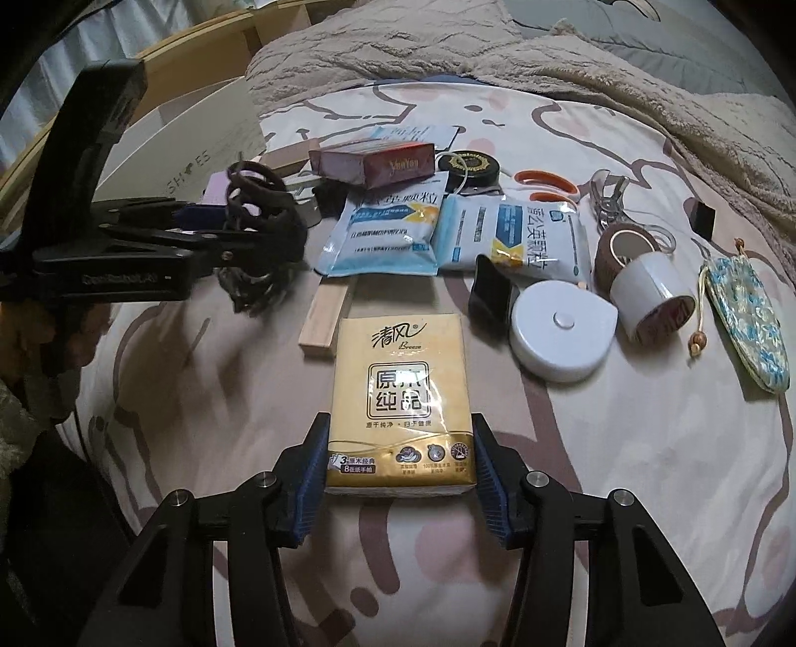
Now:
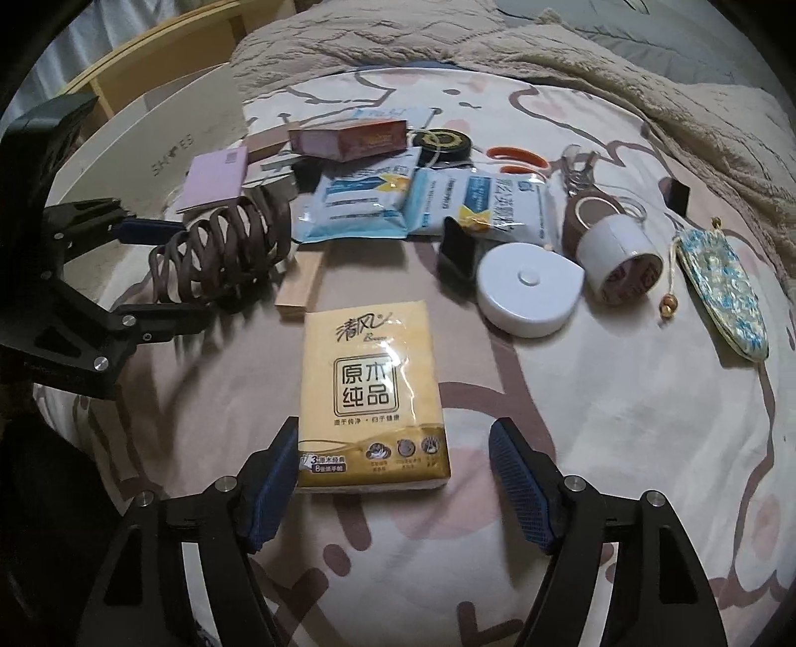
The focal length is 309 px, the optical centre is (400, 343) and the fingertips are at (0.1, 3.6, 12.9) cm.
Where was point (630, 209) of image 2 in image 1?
[660, 238]
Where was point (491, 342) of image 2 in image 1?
[524, 387]
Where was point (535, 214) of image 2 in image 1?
[568, 248]
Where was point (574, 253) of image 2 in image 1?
[608, 291]
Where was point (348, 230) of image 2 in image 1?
[375, 264]
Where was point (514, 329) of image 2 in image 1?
[548, 374]
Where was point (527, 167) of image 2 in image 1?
[557, 194]
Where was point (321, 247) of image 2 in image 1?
[347, 281]
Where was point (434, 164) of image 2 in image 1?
[462, 190]
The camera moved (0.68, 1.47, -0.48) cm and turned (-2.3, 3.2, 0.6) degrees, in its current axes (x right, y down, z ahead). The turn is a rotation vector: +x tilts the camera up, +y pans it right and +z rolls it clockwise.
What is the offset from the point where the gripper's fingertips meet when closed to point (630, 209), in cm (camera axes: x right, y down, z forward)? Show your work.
Same point in image 1: (660, 238)
Lens distortion: too large to triangulate
Depth by eye ≈ 15.8 cm
Right of the camera ≈ 16.3 cm
Down from the camera ≈ -9.5 cm
From the fingertips = (right, down, depth) - fingertips = (16.3, -9.5, 15.8) - (0.1, 3.6, 12.9) = (16.2, -13.1, 2.9) cm
Between the fingers? no
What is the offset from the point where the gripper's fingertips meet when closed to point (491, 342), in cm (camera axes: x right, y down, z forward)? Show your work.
Same point in image 1: (524, 387)
Lens distortion: too large to triangulate
Depth by eye ≈ 13.9 cm
Right of the camera = (x - centre x) · depth / focal length = (491 - 400) · 13.9 / 309 = 4.1 cm
Down from the camera = (y - centre y) · depth / focal length = (342 - 343) · 13.9 / 309 = 0.0 cm
From the fingertips = (right, down, depth) - fingertips = (4.1, 0.0, 13.9) - (0.1, 3.6, 12.9) = (4.0, -3.6, 1.0) cm
Between the fingers? no
